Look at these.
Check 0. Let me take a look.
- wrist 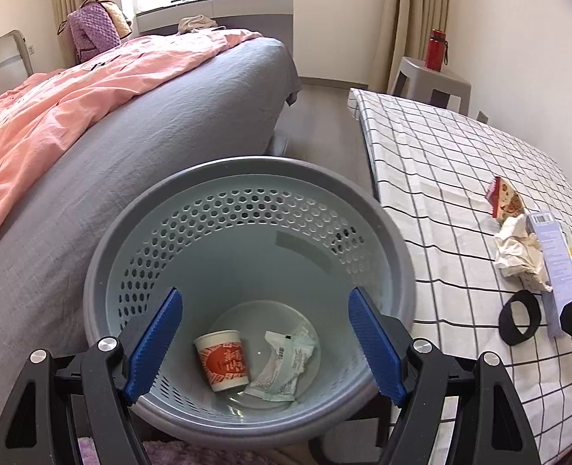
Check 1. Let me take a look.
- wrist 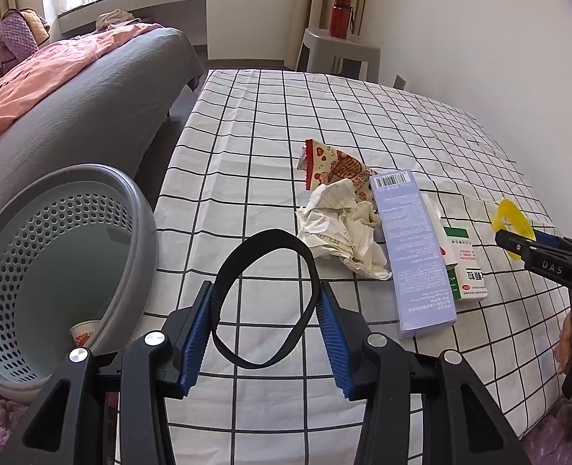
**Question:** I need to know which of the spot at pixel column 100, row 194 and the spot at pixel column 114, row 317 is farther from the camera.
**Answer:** spot at pixel column 100, row 194

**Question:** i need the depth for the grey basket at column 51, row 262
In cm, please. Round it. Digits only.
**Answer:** 27

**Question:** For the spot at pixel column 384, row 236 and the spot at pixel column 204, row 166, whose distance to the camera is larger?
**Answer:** spot at pixel column 204, row 166

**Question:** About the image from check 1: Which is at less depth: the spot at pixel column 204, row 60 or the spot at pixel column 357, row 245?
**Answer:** spot at pixel column 357, row 245

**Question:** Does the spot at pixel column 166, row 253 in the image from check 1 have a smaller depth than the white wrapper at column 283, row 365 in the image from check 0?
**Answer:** yes

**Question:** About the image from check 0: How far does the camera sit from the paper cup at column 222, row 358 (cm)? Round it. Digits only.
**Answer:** 32

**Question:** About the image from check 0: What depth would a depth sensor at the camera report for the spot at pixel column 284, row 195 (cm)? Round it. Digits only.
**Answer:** 29

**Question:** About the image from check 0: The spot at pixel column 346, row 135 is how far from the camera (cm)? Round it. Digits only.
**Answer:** 132

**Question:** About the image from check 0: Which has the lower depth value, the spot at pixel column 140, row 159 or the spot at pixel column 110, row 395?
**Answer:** spot at pixel column 110, row 395

